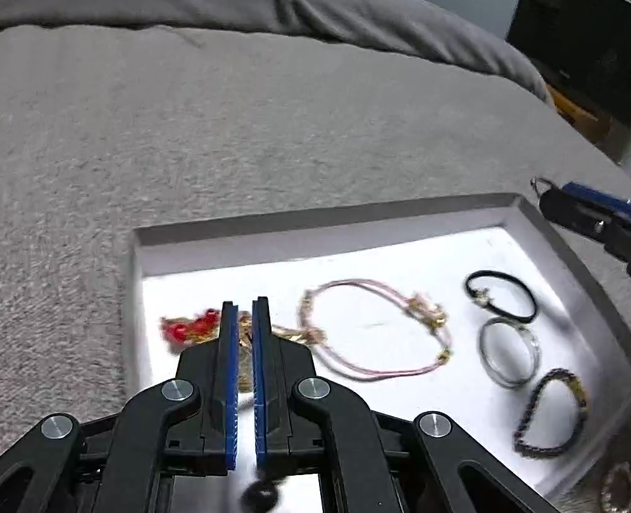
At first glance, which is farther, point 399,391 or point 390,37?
point 390,37

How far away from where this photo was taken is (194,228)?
0.627 feet

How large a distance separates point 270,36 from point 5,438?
2.014 feet

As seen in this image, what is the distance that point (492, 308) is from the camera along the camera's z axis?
0.240 m

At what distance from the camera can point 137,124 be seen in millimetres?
293

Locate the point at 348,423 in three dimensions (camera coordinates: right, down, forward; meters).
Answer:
(0.008, 0.034, 0.076)

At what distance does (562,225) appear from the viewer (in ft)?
0.578

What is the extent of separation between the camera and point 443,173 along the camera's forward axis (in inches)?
14.14

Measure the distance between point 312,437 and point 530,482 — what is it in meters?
0.168

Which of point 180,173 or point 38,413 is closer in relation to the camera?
point 38,413

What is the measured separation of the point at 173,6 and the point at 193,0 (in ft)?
0.108

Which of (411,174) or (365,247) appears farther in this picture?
(411,174)

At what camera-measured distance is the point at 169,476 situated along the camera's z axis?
7.0 cm

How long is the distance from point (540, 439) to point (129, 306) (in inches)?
9.01

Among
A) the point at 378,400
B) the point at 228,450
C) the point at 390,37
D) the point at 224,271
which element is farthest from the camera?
the point at 390,37

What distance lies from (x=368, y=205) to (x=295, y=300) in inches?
2.78

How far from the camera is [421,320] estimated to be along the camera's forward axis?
22.4 cm

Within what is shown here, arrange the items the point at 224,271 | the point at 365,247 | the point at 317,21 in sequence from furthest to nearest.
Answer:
the point at 317,21, the point at 365,247, the point at 224,271

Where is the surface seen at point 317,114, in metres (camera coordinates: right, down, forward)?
(0.005, -0.143, 0.379)

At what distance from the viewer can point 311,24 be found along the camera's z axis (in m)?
0.572

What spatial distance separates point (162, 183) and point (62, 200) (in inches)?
2.81

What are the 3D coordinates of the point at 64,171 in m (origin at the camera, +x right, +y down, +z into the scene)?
(-0.175, -0.058, 0.229)

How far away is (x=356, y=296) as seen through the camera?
8.83 inches
